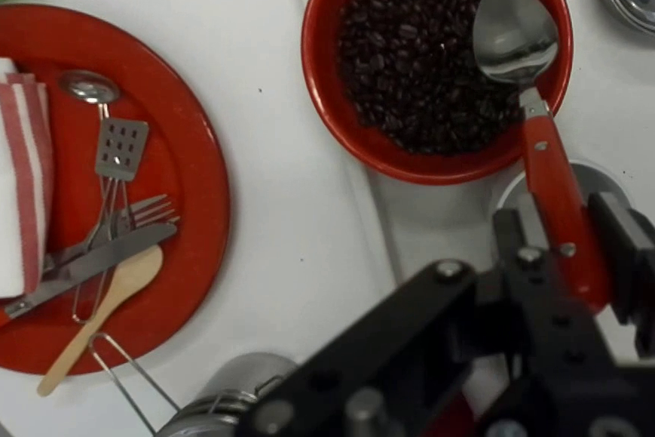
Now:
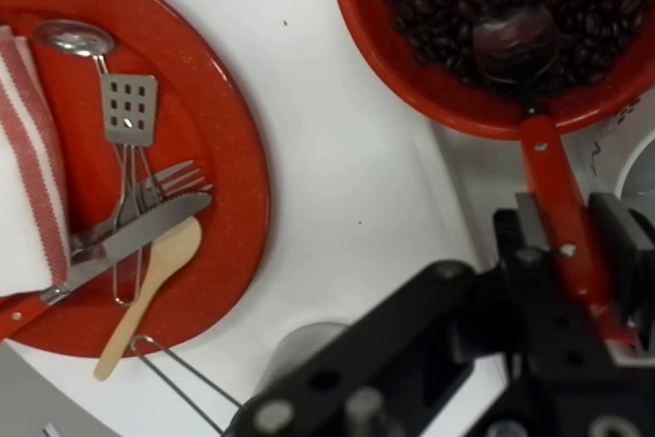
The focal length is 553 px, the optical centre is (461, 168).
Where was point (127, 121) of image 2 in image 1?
[116, 158]
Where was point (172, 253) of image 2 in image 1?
[132, 277]
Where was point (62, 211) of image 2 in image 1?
[44, 231]
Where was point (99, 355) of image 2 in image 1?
[45, 372]
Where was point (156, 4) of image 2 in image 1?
[161, 67]
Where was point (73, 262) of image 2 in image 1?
[43, 277]
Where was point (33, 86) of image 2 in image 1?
[43, 123]
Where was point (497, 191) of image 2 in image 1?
[418, 238]
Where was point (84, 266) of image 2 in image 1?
[50, 284]
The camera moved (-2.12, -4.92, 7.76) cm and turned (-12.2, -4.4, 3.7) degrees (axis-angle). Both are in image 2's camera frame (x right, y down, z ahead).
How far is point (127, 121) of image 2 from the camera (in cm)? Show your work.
Match in image 1: (116, 158)
Lens distortion: small
With the camera's turn undone = (116, 158) rotated by (12.2, 4.4, -3.7) degrees = (162, 62)
Disparity in y = 62 - 121 = -59 px
Pixels from centre = 62 - 168 = -106 px
Depth = (focal length × move down - pixels from centre × move ahead) / disparity = (553 × (-4.92) - (-106) × 7.76) / (-59) = (-2720.76 - (-822.56)) / (-59) = -1898.2 / (-59) = 32.2 cm
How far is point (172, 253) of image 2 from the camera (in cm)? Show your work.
Match in image 1: (132, 277)
Lens distortion: small
With the camera's turn undone = (132, 277) rotated by (12.2, 4.4, -3.7) degrees = (197, 174)
Disparity in y = 174 - 253 = -79 px
Pixels from centre = 174 - 168 = 6 px
Depth = (focal length × move down - pixels from centre × move ahead) / disparity = (553 × (-4.92) - 6 × 7.76) / (-79) = (-2720.76 - 46.56) / (-79) = -2767.32 / (-79) = 35.0 cm
